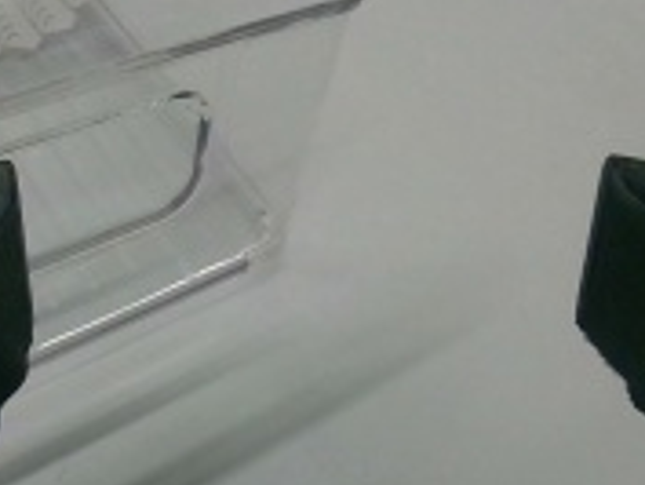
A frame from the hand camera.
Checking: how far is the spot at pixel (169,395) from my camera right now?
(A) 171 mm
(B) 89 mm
(A)
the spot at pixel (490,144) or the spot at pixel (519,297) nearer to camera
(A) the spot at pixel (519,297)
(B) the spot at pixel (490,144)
(A)
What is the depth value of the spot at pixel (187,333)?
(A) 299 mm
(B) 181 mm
(B)
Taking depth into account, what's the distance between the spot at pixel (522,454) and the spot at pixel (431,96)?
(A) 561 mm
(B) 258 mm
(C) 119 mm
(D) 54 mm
(C)
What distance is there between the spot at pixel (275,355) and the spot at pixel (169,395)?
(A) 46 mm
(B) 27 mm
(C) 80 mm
(B)
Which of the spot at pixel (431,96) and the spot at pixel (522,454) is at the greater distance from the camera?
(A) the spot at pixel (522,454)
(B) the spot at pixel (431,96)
(B)
